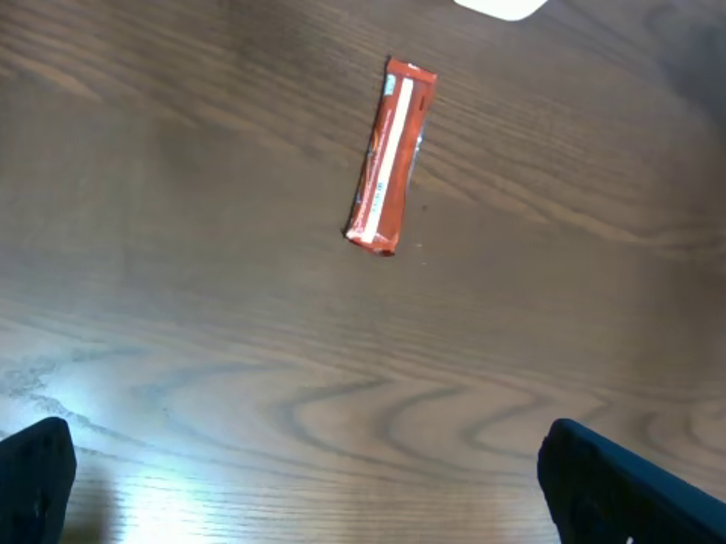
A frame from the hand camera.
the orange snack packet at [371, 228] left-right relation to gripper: right
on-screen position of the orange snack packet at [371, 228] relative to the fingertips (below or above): above
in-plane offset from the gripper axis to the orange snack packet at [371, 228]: right by 6.0cm; down by 8.6cm
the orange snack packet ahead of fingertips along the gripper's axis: 34.3cm
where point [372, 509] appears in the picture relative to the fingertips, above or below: below
